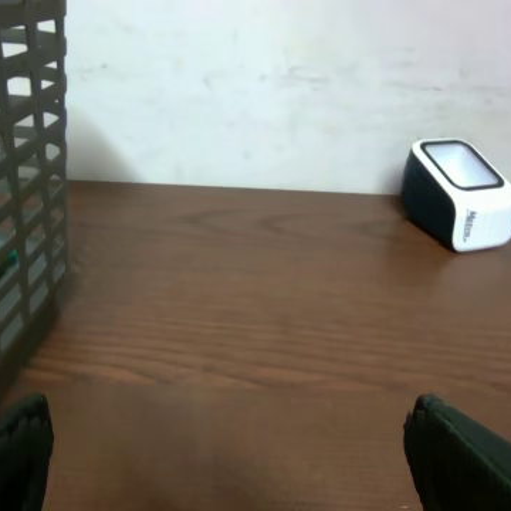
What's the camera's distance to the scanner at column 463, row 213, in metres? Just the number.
0.464

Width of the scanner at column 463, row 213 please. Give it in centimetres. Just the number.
14.4

